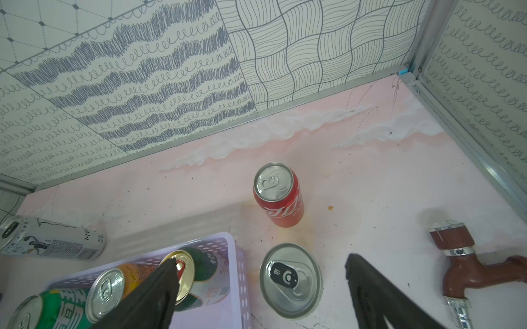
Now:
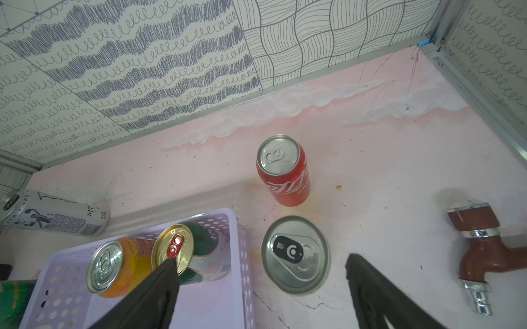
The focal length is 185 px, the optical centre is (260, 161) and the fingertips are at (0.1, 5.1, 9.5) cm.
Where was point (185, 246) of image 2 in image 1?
[187, 273]
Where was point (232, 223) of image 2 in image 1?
[230, 247]
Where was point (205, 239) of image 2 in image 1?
[205, 264]
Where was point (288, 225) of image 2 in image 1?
[283, 252]
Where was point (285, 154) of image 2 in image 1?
[280, 181]
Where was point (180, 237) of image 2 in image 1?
[181, 263]
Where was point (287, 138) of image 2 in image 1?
[281, 165]
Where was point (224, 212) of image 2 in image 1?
[223, 236]
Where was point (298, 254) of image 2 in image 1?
[293, 280]
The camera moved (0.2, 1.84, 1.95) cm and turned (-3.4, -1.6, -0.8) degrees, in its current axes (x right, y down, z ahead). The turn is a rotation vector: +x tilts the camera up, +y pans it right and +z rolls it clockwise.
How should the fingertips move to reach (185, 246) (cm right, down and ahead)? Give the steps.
Same point in image 1: (187, 273)
Lens distortion: small, but non-square pixels can throw off triangulation
Estimated depth ≈ 20.6 cm
Right of the camera ≈ -8.4 cm
Down from the camera ≈ 8.9 cm
From the fingertips = (right, down, depth) - fingertips = (-8.4, 8.9, 20.6) - (0.1, 5.1, 9.5) = (-8.5, 3.8, 11.1) cm
Would the fingertips close on that exact spot? no
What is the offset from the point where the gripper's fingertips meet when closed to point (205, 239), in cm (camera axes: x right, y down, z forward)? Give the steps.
Same point in image 1: (205, 264)
Lens distortion: small, but non-square pixels can throw off triangulation
Estimated depth ≈ 22.2 cm
Right of the camera ≈ -6.6 cm
Down from the camera ≈ 8.8 cm
From the fingertips = (right, down, depth) - fingertips = (-6.6, 8.8, 22.2) - (0.1, 5.1, 9.5) = (-6.7, 3.7, 12.7) cm
Would the fingertips close on that exact spot? no
